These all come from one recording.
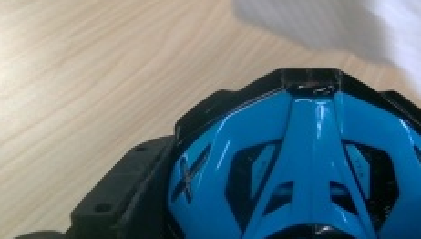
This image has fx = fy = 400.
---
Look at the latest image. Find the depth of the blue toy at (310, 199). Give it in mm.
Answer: 72 millimetres
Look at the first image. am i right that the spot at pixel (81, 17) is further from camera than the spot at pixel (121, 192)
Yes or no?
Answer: yes
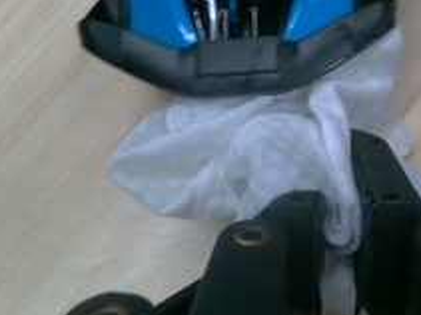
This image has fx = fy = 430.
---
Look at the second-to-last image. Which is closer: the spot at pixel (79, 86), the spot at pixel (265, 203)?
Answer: the spot at pixel (265, 203)
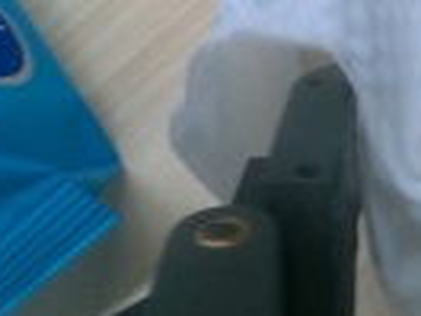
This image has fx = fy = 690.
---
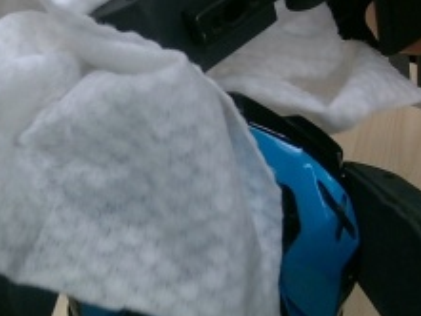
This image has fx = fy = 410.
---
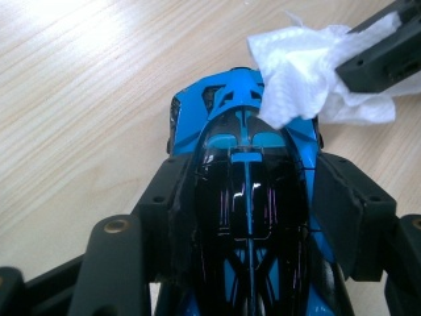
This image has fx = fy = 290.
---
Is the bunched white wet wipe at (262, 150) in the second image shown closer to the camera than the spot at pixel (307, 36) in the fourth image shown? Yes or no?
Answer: yes
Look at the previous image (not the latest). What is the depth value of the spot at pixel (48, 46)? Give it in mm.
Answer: 73 millimetres
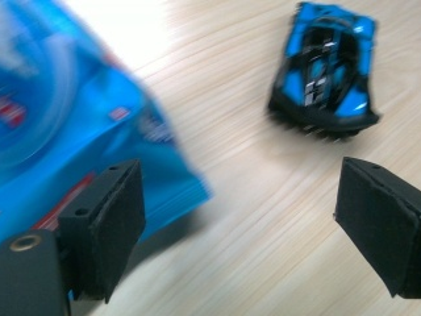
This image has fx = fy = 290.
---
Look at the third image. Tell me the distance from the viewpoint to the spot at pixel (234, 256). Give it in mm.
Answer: 66 millimetres
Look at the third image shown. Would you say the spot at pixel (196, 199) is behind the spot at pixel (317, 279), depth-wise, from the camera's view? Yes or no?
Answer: yes
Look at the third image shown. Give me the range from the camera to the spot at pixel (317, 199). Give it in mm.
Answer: 70 millimetres
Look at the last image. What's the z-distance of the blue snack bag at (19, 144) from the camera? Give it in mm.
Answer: 123 millimetres
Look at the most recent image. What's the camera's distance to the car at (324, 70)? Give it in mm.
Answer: 189 millimetres
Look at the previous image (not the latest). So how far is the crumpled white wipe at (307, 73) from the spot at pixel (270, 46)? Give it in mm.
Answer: 21 millimetres
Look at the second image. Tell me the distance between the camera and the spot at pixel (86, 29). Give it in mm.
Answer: 97 millimetres
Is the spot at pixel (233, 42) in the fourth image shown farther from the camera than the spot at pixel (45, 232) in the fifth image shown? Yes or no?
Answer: no
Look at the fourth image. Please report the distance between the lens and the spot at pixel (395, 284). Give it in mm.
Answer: 73 millimetres
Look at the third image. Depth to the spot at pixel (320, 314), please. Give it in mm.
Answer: 71 millimetres
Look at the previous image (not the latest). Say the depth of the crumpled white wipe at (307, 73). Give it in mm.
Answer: 127 millimetres
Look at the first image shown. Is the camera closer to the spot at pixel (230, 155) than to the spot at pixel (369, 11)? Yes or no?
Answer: yes
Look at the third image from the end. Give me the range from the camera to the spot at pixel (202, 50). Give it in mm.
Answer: 86 millimetres
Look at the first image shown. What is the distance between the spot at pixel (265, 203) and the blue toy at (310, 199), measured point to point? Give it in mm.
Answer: 9 millimetres
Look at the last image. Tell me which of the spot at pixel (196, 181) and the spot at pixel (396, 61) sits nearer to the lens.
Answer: the spot at pixel (196, 181)
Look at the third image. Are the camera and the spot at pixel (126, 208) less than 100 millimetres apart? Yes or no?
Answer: no
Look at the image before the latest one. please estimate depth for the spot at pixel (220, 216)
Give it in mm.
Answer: 91 millimetres
